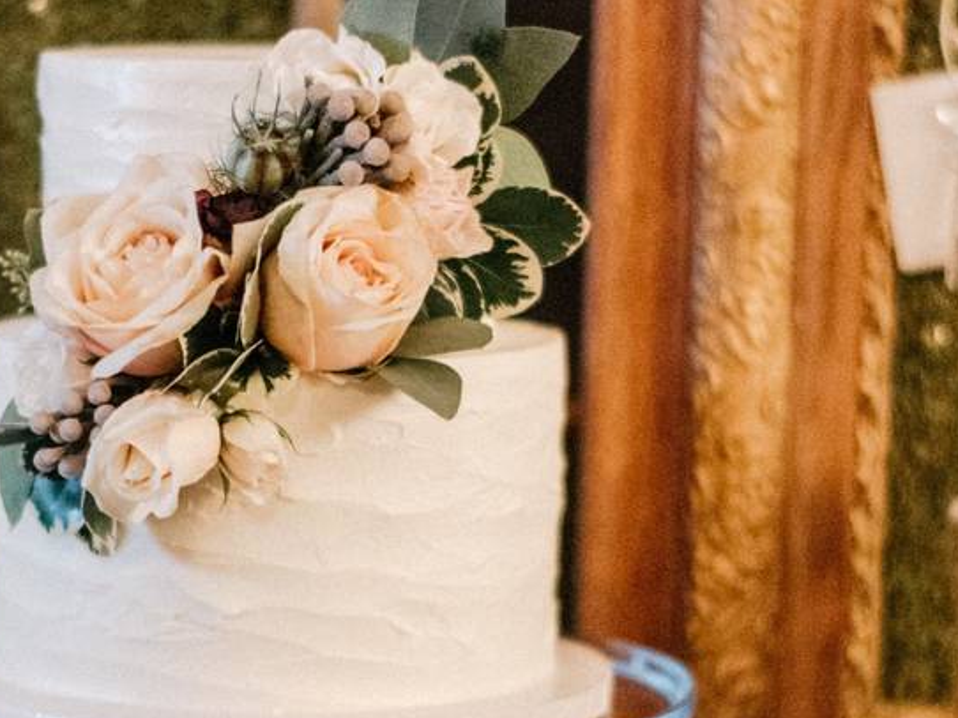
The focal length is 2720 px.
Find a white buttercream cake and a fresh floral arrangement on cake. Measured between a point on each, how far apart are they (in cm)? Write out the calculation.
White buttercream cake: pixel (340, 534), depth ~ 93.8 cm
Fresh floral arrangement on cake: pixel (288, 257), depth ~ 90.7 cm
Gap across the image ~ 9.7 cm
Depth gap = 93.8 - 90.7 = 3.1 cm
Distance = sqrt(gap across the image**2 + depth gap**2) = sqrt(9.7**2 + 3.1**2) = 10.2 cm
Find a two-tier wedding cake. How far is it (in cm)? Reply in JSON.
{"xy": [285, 398], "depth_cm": 93.5}
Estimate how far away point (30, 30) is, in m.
1.20
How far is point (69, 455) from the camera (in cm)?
92.5
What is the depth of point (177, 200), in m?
0.92
